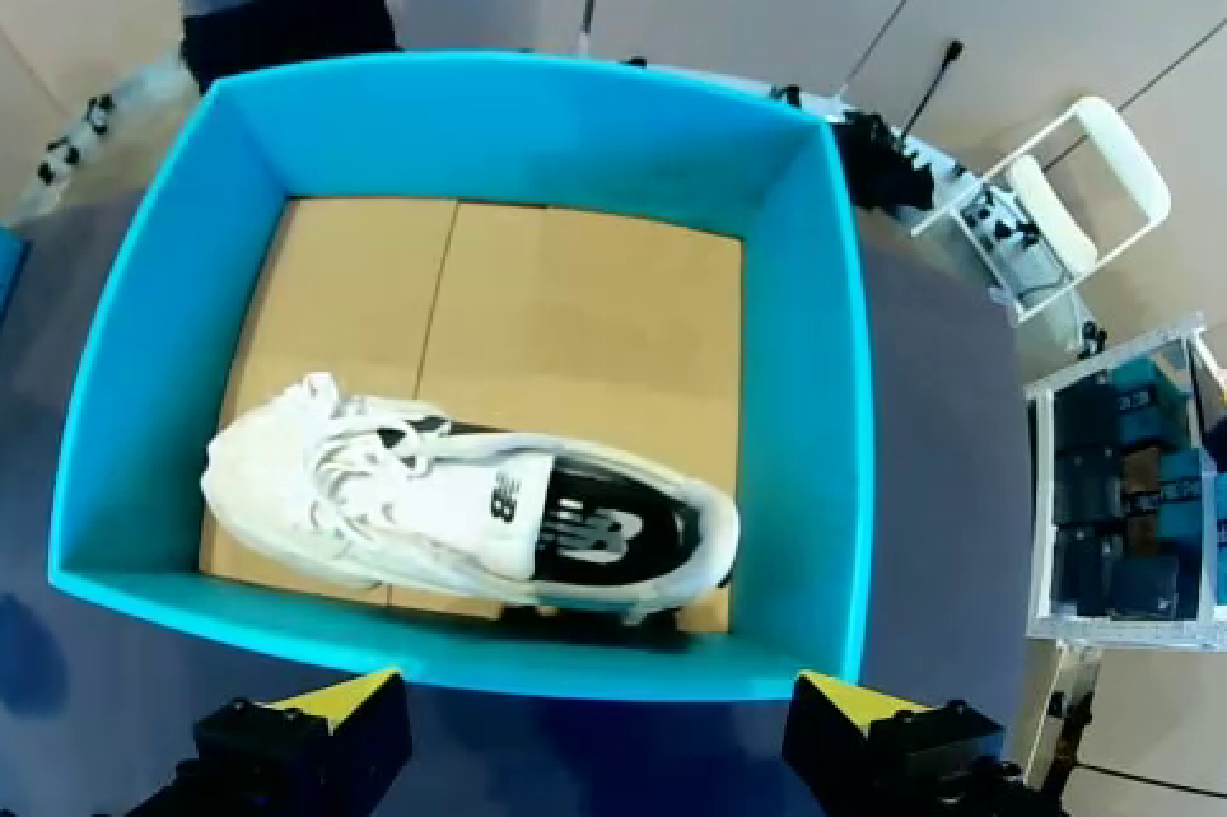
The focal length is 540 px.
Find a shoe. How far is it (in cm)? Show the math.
Position in the image: (357, 489)
Edges: (449, 591), (490, 431)
Apparent span = sqrt((490 - 449)^2 + (591 - 431)^2) = 165 px
Actual span ≈ 7.0 cm
Depth = focal length * actual span / apparent span = 540 * 7.0 / 165 = 22.9 cm
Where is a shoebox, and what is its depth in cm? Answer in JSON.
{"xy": [596, 146], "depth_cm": 28.2}
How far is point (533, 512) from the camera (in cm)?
21.2
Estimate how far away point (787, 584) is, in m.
0.258
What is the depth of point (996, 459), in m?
0.382
